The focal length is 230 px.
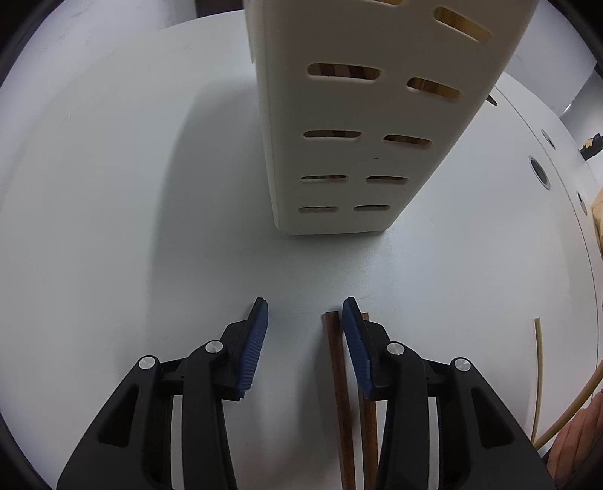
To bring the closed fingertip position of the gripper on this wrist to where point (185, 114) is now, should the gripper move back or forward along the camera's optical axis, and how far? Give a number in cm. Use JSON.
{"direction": "forward", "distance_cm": 4.1}

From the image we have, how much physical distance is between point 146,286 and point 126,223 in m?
0.053

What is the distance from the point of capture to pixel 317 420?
0.099 meters

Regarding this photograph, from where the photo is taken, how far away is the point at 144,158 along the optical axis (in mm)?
150

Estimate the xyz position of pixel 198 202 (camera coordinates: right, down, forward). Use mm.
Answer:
(-70, -31, 139)

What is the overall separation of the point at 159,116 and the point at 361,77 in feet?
0.726

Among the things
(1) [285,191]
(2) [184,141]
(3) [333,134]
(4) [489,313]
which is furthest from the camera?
(2) [184,141]

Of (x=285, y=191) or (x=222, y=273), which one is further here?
(x=222, y=273)

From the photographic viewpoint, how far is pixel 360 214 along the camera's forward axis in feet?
0.376

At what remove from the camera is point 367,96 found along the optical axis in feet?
0.170

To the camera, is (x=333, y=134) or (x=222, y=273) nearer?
(x=333, y=134)

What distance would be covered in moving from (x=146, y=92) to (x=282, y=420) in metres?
0.359

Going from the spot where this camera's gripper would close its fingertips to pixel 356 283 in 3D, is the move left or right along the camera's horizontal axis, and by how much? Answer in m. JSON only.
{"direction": "right", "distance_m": 0.029}

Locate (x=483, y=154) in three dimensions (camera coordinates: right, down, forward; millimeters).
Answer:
(196, -103, 180)

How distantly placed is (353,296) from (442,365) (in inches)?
2.46

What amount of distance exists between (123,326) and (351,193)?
15.2 cm

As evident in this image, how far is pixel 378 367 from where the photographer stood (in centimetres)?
7.2

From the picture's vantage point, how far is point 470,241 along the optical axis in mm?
140

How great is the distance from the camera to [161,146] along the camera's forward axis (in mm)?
155

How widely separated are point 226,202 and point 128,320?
0.329 feet

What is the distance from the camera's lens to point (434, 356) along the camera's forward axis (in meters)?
0.111

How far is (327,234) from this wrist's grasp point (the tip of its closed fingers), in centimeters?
4.6

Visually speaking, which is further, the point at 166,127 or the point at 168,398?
the point at 166,127

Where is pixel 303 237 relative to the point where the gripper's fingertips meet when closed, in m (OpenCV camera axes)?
(0.000, -0.041, 0.002)

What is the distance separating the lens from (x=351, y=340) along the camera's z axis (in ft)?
0.321

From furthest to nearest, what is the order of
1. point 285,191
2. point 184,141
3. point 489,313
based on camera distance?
1. point 184,141
2. point 489,313
3. point 285,191

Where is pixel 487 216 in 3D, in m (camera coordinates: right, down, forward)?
(0.155, -0.028, 0.150)
